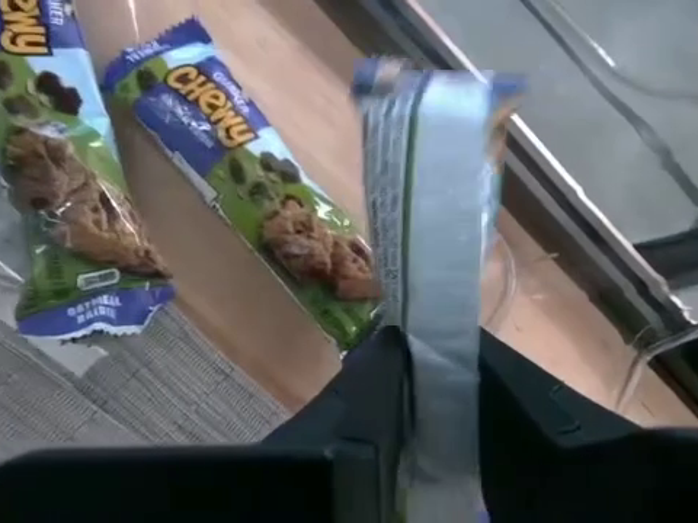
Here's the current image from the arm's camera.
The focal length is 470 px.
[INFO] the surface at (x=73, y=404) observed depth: 152 mm
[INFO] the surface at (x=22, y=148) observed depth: 141 mm
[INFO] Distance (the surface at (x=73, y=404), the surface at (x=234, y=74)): 128 mm
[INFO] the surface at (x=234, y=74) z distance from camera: 185 mm
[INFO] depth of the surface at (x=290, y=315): 176 mm
